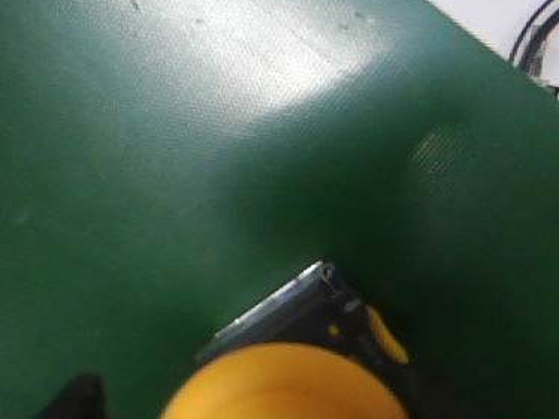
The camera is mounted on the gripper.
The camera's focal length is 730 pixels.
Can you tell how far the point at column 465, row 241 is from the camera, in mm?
around 167 mm
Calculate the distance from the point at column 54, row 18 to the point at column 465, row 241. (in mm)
around 106 mm
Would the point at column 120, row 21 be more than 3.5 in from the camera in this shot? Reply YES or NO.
YES
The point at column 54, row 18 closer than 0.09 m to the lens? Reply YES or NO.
NO
